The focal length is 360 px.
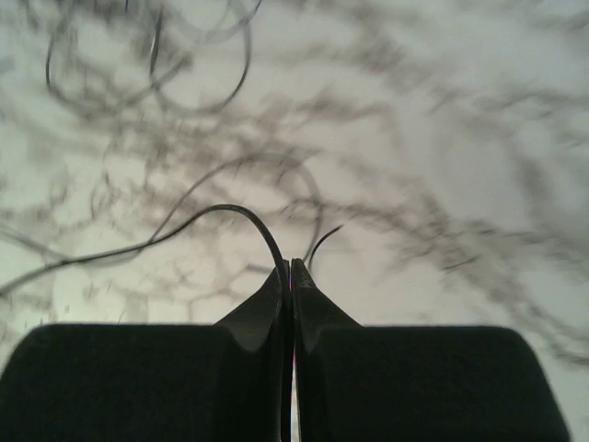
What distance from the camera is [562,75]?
1.158ft

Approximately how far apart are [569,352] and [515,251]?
0.103 metres

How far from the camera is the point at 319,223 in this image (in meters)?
0.341

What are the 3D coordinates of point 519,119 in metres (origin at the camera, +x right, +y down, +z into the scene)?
(0.218, -0.101, 0.349)

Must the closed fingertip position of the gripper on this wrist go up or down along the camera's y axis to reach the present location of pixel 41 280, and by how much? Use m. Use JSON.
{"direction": "down", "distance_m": 0.036}

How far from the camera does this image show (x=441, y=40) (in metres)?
0.356

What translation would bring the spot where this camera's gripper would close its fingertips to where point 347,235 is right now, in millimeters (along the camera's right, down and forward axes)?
(54, -6, 191)

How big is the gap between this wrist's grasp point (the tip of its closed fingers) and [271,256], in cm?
19.1

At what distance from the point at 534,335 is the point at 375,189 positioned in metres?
0.200

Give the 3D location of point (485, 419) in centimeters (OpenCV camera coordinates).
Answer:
(1.5, 1.6, 2.9)

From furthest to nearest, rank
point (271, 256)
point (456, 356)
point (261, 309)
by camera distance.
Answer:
1. point (271, 256)
2. point (261, 309)
3. point (456, 356)

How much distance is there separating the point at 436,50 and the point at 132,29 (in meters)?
0.303

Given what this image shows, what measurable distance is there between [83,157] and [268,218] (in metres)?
0.189

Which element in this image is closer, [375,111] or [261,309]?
[261,309]

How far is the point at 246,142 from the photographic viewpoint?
0.347 meters

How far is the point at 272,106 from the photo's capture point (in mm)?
350

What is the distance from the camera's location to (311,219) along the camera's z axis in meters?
0.341

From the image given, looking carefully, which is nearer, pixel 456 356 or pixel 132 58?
pixel 456 356

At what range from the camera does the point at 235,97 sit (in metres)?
0.351

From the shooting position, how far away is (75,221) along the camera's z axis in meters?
0.341

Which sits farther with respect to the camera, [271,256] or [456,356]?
[271,256]

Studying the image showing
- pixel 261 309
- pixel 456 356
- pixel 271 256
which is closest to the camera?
pixel 456 356

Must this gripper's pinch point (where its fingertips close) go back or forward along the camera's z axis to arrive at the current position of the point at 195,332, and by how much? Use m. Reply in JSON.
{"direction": "back", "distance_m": 0.116}

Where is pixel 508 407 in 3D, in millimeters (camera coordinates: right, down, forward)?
(17, 15, 29)

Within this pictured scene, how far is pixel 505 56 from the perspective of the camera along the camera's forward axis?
0.355 m

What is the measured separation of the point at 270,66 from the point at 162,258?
21.2cm

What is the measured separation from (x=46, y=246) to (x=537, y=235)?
0.465m
